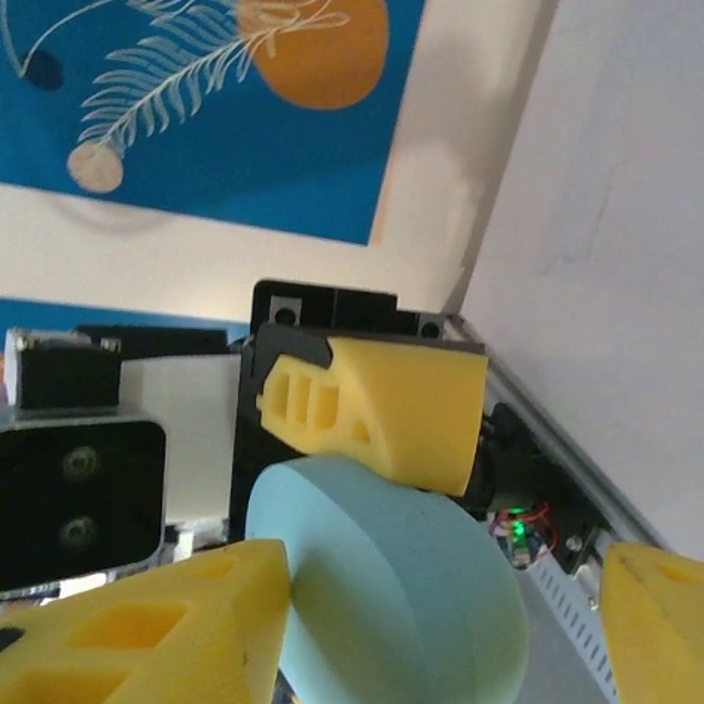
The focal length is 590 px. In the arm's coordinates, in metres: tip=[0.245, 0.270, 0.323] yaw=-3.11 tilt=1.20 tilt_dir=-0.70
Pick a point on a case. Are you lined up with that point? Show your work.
Case: at (389, 596)
Spot straight below the gripper: (446, 566)
Offset right in the picture ≈ 0.008 m, after correcting for the viewing angle (in raw pixels, the point is left of the landing spot)
Offset up in the picture ≈ -0.002 m
Picture right, in the arm's axes = (cos(yaw), sin(yaw)) = (cos(-3.11), sin(-3.11)) = (-1.000, -0.032)
Picture up, in the arm's axes = (-sin(yaw), cos(yaw)) = (0.032, -1.000)
Move = offset right * picture right + offset up * picture up = 0.008 * (-1.000, -0.032) + (-0.002) * (0.032, -1.000) = (-0.008, 0.002) m
Goal = tip + move = (0.245, 0.270) + (-0.008, 0.002) = (0.237, 0.272) m
Length of the move = sqrt((-0.008)^2 + 0.002^2) = 0.008 m
Lined up (within 0.02 m)? 0.008 < 0.02, so yes
